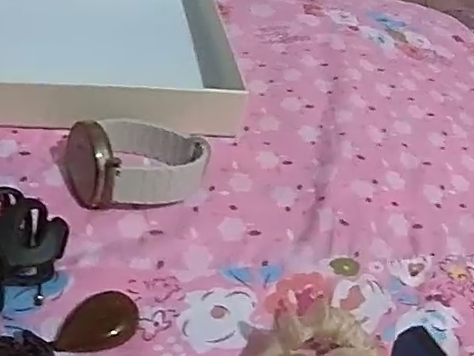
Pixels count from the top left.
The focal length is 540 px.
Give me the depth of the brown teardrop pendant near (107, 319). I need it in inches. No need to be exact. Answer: It's 9 inches away.
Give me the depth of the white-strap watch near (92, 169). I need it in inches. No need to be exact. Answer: It's 11 inches away.
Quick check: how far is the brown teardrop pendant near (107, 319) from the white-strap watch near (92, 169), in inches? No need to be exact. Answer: The distance is about 3 inches.
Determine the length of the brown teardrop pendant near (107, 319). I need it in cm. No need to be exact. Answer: It measures roughly 4 centimetres.
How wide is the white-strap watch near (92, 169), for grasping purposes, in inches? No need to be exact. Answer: 3 inches
